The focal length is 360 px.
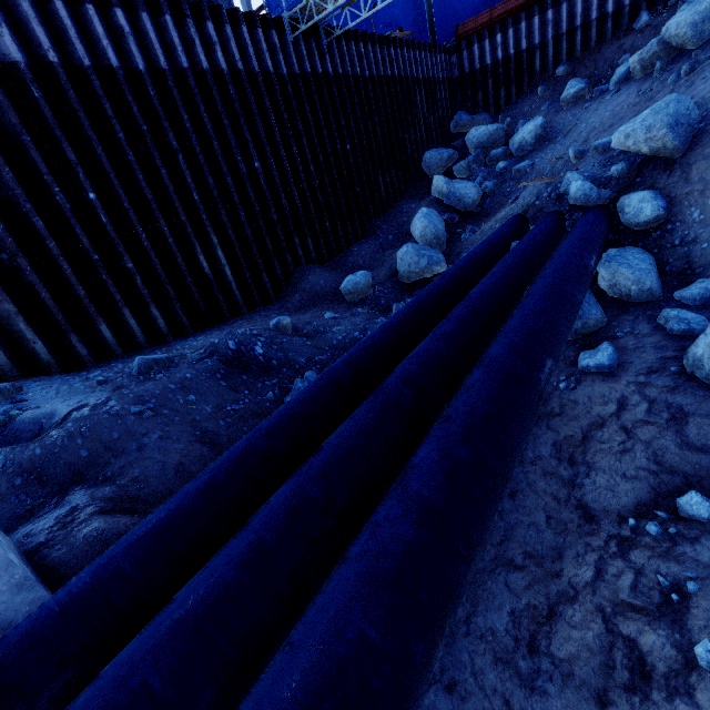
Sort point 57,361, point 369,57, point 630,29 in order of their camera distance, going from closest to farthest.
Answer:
1. point 57,361
2. point 369,57
3. point 630,29

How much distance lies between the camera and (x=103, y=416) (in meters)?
4.59

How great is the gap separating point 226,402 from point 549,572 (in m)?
4.53

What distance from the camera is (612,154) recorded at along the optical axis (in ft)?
28.2

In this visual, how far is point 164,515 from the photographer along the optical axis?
8.67ft

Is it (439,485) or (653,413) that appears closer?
(439,485)

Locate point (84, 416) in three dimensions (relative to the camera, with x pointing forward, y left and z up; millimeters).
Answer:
(4527, 3445, -785)

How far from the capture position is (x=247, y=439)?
323 cm

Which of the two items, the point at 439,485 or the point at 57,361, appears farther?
the point at 57,361

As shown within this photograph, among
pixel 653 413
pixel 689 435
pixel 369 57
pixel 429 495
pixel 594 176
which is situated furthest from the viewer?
pixel 369 57

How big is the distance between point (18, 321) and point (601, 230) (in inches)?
402

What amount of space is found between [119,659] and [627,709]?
134 inches

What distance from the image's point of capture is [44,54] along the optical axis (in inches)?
233

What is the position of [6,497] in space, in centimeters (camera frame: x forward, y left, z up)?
(392, 385, -157)

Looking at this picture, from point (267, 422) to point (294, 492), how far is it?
1039 millimetres

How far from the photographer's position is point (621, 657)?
2760 mm

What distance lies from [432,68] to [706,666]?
19.8m

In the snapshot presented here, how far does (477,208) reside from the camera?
39.6 ft

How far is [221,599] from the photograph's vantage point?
1.97 metres

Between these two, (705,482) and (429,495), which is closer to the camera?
(429,495)

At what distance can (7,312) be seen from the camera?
582 cm

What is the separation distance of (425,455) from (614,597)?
2254mm

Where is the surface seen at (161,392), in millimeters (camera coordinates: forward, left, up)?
(5141, 2803, -538)
